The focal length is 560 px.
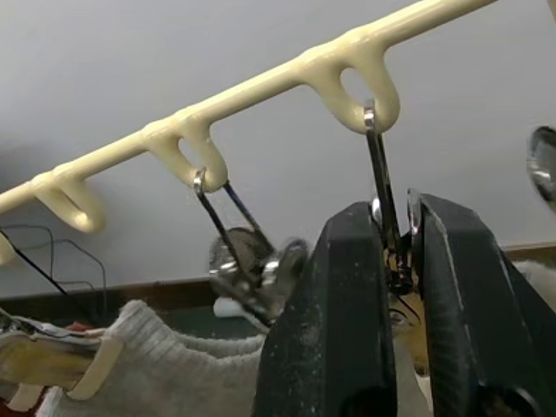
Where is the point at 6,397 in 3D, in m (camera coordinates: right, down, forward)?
(-0.071, 0.049, 0.160)

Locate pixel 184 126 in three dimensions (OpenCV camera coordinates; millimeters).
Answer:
(-22, -20, 138)

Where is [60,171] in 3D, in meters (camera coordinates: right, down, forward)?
(-0.058, -0.010, 0.157)

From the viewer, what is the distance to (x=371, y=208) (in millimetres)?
101

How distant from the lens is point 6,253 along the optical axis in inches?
7.25

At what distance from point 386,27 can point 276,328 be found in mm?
67

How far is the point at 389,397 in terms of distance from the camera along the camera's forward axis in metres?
0.06

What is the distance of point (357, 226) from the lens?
0.09 m

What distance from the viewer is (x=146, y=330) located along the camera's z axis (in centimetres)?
15.3

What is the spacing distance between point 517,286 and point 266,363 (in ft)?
0.11

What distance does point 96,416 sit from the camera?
15.6 cm

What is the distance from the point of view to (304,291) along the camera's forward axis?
0.248 feet

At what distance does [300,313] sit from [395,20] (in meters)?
0.07

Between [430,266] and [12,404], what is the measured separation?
12.5cm

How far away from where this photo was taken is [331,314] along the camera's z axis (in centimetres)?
7.0

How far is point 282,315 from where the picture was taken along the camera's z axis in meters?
0.07

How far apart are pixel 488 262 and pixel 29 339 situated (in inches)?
4.72
